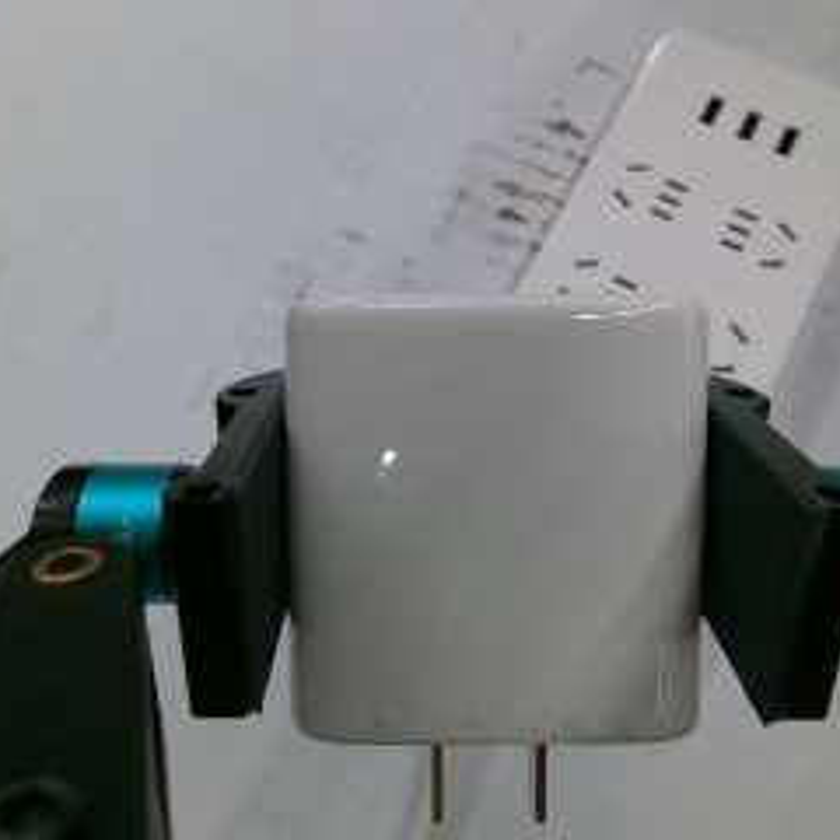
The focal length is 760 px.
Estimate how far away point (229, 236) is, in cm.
29.8
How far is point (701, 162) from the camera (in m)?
0.262
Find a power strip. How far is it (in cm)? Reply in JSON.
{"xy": [712, 201], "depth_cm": 25.7}
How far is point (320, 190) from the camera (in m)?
0.301
